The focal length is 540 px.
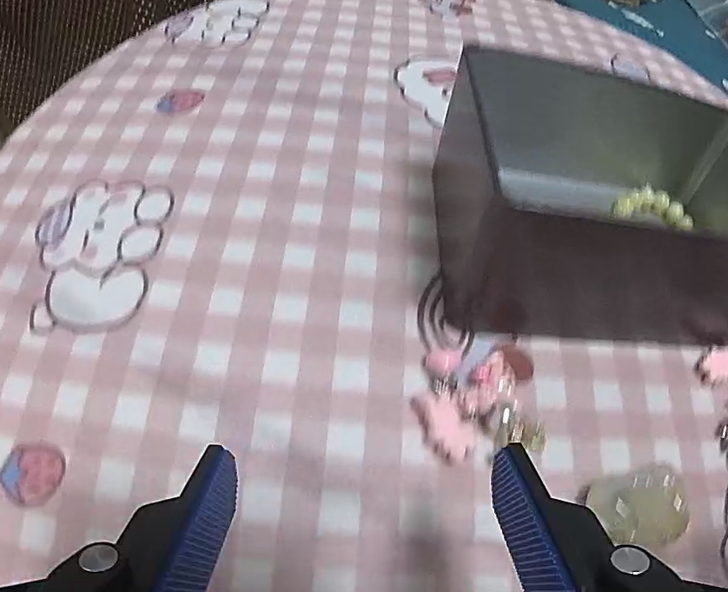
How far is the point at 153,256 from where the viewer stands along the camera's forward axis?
0.681 ft

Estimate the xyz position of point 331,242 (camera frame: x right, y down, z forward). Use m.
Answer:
(-0.013, -0.022, 0.220)

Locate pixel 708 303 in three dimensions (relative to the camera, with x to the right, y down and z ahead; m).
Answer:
(0.139, 0.002, 0.185)

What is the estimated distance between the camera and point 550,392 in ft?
0.620

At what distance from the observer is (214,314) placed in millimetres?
195

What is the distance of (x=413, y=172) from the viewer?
0.821 feet

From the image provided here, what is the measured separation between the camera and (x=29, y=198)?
0.728ft

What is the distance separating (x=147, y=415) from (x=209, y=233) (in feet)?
0.270

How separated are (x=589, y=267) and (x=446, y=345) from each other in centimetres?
6.0

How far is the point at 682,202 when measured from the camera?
10.16 inches

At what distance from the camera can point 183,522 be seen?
85 millimetres

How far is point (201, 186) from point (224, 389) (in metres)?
0.102

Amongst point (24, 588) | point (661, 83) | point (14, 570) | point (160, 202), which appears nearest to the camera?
point (24, 588)

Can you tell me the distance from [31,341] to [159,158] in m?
0.109

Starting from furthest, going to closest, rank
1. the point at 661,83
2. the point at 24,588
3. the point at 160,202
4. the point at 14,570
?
the point at 661,83
the point at 160,202
the point at 14,570
the point at 24,588

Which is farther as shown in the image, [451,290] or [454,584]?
[451,290]

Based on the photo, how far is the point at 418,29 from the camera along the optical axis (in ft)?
1.122

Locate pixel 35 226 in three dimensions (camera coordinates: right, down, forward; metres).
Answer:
(-0.150, -0.033, 0.212)

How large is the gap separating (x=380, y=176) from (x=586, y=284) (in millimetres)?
111

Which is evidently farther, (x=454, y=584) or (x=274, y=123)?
(x=274, y=123)

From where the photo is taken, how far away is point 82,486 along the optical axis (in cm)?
15.1

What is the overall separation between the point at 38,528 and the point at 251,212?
0.498 ft

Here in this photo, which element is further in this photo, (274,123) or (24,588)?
(274,123)
